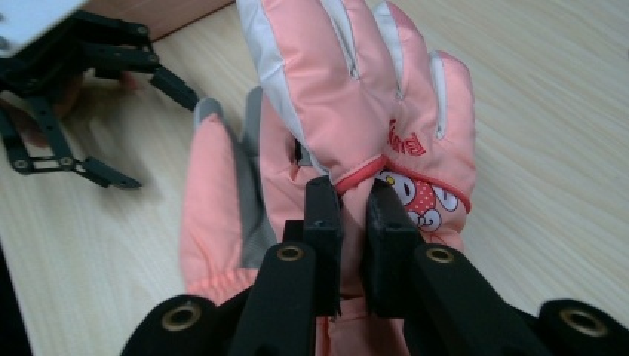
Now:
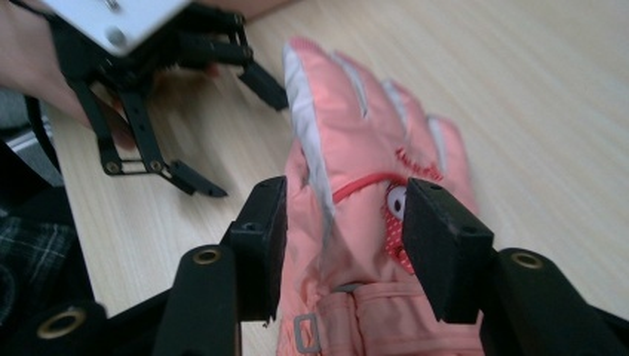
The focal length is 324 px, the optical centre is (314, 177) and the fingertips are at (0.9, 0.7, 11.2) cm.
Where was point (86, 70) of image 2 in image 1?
out of view
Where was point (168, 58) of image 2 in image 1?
[75, 67]
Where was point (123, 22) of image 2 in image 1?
[8, 30]
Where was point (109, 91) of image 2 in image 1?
[18, 98]
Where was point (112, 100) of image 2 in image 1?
[23, 105]
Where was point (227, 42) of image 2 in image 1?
[133, 50]
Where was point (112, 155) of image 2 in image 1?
[20, 153]
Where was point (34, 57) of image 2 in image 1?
out of view
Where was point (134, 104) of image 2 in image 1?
[40, 107]
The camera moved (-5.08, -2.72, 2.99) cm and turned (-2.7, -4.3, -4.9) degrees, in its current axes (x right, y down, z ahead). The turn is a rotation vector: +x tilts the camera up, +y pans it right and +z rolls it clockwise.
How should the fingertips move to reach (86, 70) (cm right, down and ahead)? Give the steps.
In image 1: out of view, so can't triangulate
Depth ≈ 17.1 cm
Right of the camera = (x - centre x) * depth / focal length = (86 - 314) * 17.1 / 324 = -12.0 cm
Down from the camera = (y - centre y) * depth / focal length = (70 - 177) * 17.1 / 324 = -5.6 cm
From the fingertips = (right, down, depth) - fingertips = (-12.0, -5.6, 17.1) - (0.9, 0.7, 11.2) = (-12.9, -6.3, 5.9) cm
Between the fingers? no
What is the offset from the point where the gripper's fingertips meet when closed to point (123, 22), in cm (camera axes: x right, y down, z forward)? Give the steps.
In image 1: (8, 30)
Lens distortion: small
Without the rotation = (8, 30) rotated by (2.7, 4.3, 4.9) degrees = (58, -3)
Disparity in x = 58 - 123 = -65 px
Pixels from centre = 58 - 314 = -256 px
Depth = (focal length * move right - pixels from centre * move ahead) / disparity = (324 * (-5.08) - (-256) * 2.99) / (-65) = (-1645.92 - (-765.44)) / (-65) = -880.48 / (-65) = 13.5 cm
Right of the camera = (x - centre x) * depth / focal length = (123 - 314) * 13.5 / 324 = -8.0 cm
Down from the camera = (y - centre y) * depth / focal length = (22 - 177) * 13.5 / 324 = -6.5 cm
From the fingertips = (right, down, depth) - fingertips = (-8.0, -6.5, 13.5) - (0.9, 0.7, 11.2) = (-8.9, -7.2, 2.3) cm
Between the fingers? no
